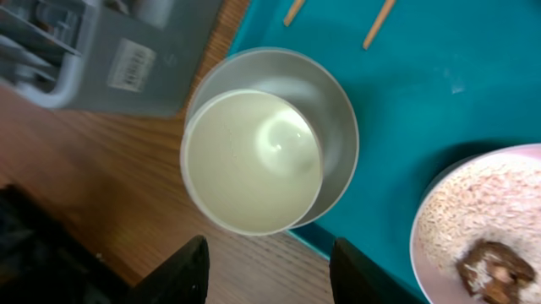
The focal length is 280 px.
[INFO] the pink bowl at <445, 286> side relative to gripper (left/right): Right
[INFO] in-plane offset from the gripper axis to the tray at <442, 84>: Right: 11.8 cm, then up: 3.6 cm
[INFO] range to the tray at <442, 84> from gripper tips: 16.9 cm
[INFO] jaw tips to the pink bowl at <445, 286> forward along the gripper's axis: 5.6 cm
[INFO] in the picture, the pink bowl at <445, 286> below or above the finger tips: Below
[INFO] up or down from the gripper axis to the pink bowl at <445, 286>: Down
